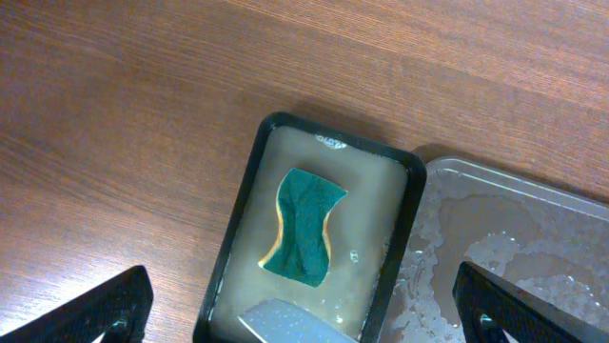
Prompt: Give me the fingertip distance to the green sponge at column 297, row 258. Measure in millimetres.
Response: 239

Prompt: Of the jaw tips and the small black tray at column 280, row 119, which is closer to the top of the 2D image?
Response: the small black tray at column 280, row 119

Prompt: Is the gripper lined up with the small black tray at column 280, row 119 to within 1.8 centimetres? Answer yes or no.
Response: no

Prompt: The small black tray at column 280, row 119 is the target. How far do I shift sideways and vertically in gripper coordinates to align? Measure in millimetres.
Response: left by 29, then down by 32

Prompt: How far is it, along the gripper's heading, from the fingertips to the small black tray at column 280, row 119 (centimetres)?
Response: 28.0

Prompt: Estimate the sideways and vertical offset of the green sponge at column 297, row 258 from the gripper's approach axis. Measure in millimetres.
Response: left by 8, then down by 154

